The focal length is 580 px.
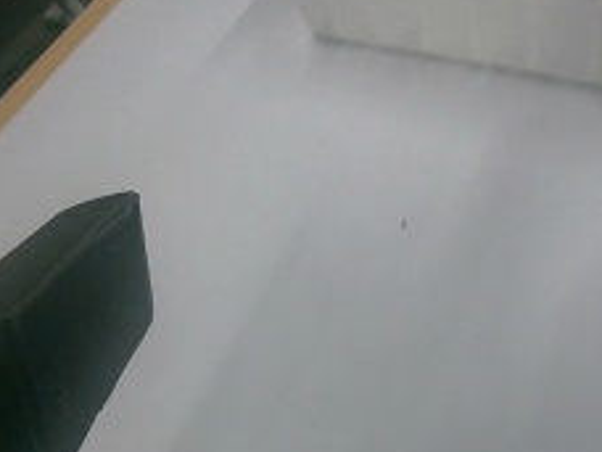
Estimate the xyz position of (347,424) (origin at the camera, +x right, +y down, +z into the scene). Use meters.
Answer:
(0.016, 0.069, 0.196)

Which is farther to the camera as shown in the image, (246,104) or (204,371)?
(246,104)

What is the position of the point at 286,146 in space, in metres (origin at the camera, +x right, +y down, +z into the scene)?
(-0.006, -0.038, 0.281)

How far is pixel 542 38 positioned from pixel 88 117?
9.95 inches

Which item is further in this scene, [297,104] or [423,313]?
[297,104]

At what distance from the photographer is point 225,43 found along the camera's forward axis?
0.346m

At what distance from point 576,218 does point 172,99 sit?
0.738 ft

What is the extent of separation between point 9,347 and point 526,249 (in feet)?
0.608

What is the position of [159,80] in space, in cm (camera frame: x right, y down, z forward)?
(-8.2, -8.5, 34.5)

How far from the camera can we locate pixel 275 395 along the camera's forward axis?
0.692 feet

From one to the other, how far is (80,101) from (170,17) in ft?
0.266

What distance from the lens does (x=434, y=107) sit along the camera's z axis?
265 millimetres

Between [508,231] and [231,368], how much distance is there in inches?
4.72

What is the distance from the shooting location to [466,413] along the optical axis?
18.5cm

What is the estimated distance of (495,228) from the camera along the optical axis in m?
0.219

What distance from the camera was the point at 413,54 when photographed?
11.39 inches

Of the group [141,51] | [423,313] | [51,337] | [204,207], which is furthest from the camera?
[141,51]

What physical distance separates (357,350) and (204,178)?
4.87 inches

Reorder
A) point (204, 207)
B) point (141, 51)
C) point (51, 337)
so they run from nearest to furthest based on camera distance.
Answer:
point (51, 337), point (204, 207), point (141, 51)

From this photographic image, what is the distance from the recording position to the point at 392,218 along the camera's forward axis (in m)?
0.238

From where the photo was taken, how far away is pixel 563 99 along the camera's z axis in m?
0.244

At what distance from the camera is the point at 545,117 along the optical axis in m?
0.241

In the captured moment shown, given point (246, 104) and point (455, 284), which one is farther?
point (246, 104)
